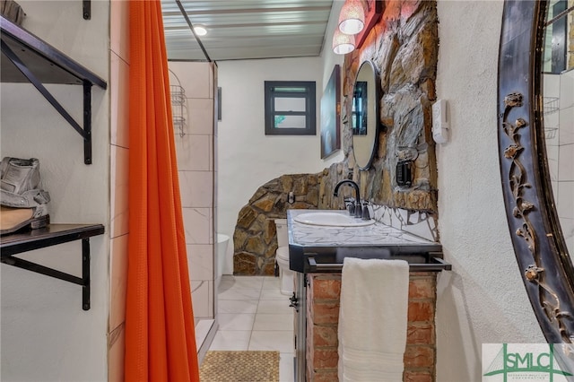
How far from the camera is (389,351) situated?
2.90 feet

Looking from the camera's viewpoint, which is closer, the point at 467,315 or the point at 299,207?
the point at 467,315

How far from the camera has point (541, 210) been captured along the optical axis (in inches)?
22.7

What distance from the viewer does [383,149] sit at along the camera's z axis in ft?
5.05

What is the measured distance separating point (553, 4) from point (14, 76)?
4.08 feet

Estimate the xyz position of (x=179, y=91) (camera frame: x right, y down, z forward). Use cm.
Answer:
(-82, -76, 219)

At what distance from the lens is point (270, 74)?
3.75m

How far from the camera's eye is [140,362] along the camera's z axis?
840 millimetres

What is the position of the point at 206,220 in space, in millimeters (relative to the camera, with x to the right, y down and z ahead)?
(-628, 228, 2238)

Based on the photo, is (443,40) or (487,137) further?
(443,40)

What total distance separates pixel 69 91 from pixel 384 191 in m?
1.37

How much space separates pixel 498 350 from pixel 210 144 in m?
2.02

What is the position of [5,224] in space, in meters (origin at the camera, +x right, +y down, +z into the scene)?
(-0.60, 0.07, 0.61)

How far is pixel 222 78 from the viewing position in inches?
147

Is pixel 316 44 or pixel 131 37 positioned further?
pixel 316 44

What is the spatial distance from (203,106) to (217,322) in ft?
5.62

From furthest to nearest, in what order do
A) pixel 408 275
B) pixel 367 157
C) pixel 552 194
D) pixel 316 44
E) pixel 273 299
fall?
pixel 316 44 > pixel 273 299 > pixel 367 157 > pixel 408 275 > pixel 552 194

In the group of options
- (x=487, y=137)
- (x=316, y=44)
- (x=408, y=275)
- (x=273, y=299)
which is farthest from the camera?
(x=316, y=44)

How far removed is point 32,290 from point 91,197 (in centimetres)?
31

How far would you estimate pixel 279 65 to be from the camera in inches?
148

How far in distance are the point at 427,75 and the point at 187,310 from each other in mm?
1225

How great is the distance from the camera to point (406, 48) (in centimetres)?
122

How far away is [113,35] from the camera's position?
81cm
